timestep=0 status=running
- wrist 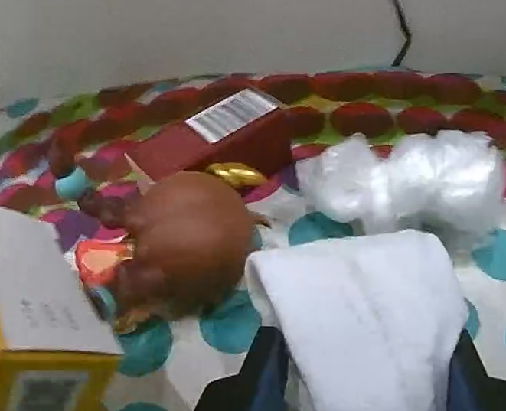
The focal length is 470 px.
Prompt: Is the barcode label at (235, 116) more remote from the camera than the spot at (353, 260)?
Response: Yes.

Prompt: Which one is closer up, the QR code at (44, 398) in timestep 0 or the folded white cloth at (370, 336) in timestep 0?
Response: The QR code.

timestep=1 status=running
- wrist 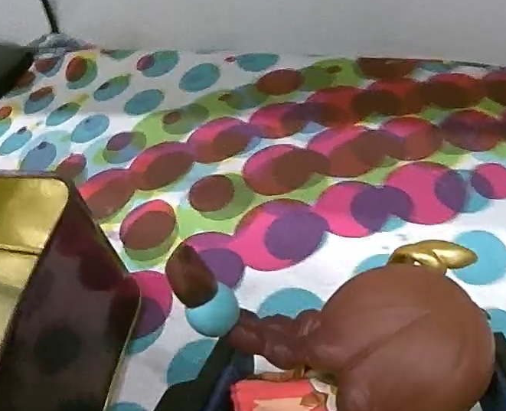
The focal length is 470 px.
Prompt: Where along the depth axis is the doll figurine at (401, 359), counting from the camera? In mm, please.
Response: Roughly 84 millimetres.

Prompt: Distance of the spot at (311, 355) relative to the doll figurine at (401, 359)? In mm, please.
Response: Roughly 18 millimetres.

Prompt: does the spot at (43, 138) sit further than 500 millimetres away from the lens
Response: No.

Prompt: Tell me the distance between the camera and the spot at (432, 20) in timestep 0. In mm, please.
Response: Roughly 231 millimetres.

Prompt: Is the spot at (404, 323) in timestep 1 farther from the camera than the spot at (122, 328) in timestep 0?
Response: No.

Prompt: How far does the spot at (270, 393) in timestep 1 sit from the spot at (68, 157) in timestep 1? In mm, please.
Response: Roughly 193 millimetres.

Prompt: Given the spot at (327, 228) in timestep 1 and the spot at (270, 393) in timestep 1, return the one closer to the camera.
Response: The spot at (270, 393) in timestep 1.

